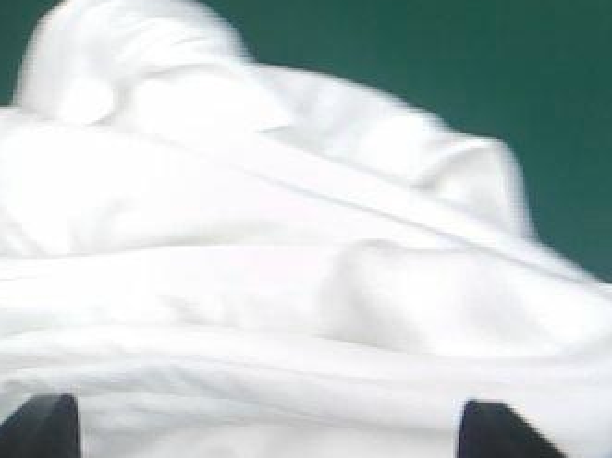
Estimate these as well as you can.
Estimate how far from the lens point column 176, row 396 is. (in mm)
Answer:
About 282 millimeters.
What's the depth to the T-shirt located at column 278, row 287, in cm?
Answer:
Close to 28 centimeters.
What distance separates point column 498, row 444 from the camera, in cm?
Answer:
Its depth is about 11 centimeters.
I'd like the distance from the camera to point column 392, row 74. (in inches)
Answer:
Its depth is about 11 inches.
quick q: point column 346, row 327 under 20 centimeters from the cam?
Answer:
No
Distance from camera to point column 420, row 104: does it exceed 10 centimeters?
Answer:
Yes
